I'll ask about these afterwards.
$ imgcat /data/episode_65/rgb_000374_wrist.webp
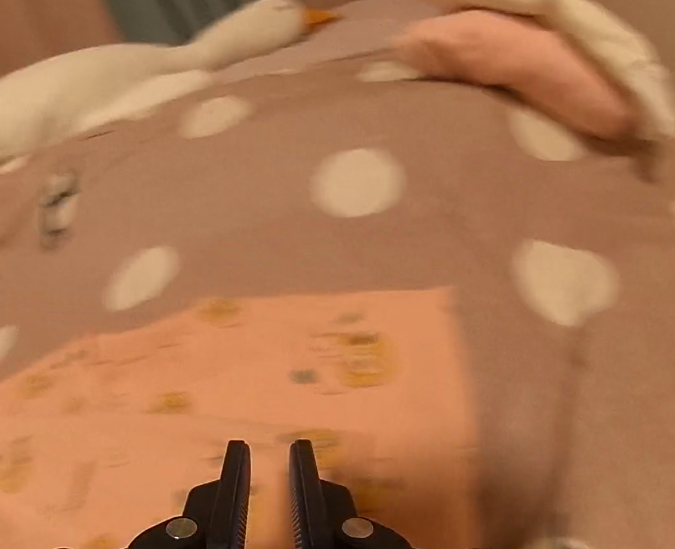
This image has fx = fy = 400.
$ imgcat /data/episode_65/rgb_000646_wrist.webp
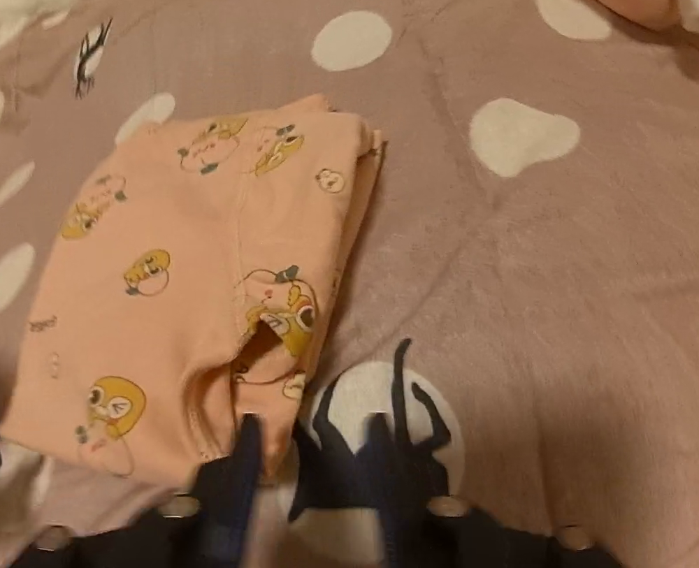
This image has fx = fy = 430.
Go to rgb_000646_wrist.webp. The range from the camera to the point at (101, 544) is 0.06 metres.
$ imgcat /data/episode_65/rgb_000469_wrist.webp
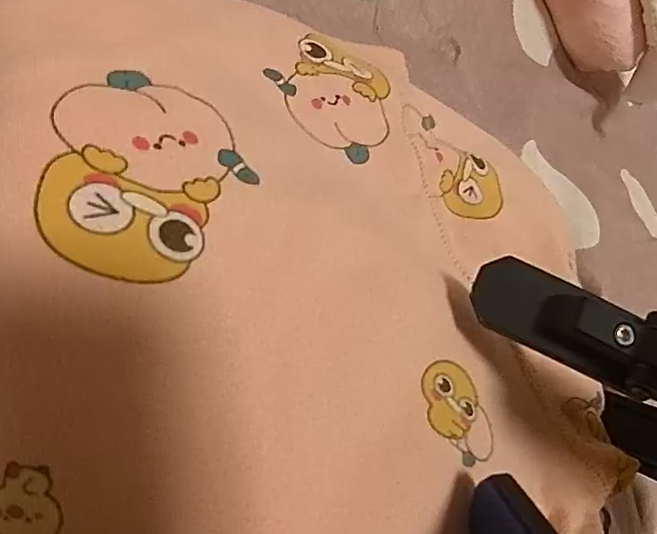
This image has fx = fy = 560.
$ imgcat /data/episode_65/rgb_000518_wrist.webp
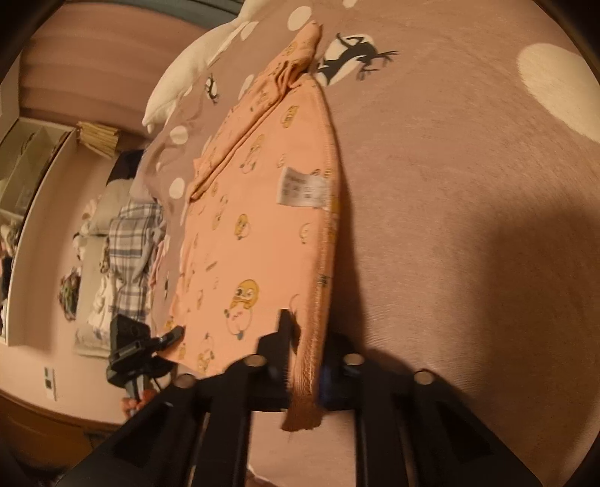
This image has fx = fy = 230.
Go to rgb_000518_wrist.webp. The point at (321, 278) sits 0.10 metres from the camera.
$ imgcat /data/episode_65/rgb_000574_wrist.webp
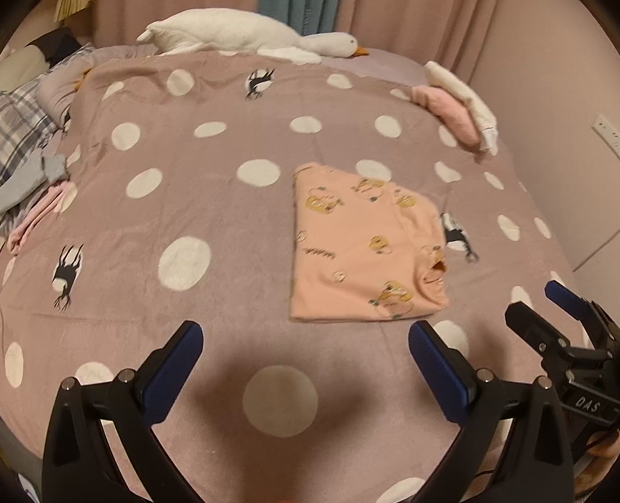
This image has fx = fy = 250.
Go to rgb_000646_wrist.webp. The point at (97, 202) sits 0.23 metres from the camera.
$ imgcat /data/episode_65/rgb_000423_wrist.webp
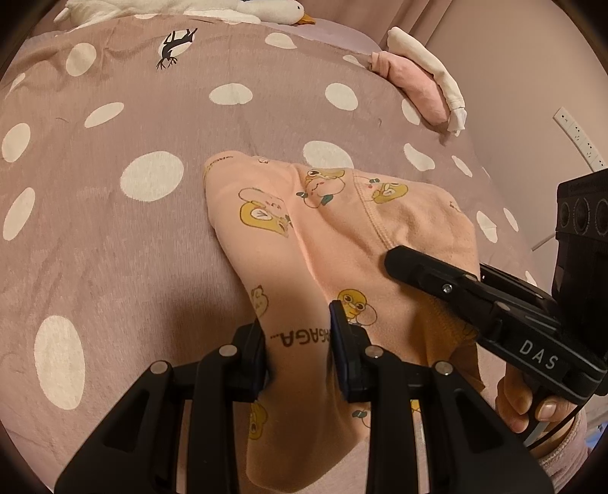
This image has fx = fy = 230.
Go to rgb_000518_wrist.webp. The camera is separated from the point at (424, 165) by 0.08 metres.
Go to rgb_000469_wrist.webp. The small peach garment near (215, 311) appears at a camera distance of 0.10 metres.
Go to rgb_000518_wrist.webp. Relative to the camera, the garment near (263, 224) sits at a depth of 0.17 metres.
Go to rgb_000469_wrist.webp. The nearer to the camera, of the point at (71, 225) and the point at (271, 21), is the point at (71, 225).
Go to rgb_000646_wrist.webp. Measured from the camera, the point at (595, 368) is 0.14 metres away.
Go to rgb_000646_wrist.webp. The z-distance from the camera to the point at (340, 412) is 0.15 metres.
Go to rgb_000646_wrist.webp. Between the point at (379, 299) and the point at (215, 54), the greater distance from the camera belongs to the point at (215, 54).
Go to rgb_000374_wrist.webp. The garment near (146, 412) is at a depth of 0.21 metres.
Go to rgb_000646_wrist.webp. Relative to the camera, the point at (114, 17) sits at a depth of 0.40 metres.
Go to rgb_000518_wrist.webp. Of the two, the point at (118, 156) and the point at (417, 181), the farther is the point at (118, 156).
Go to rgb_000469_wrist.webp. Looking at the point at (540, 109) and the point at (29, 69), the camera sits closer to the point at (29, 69).
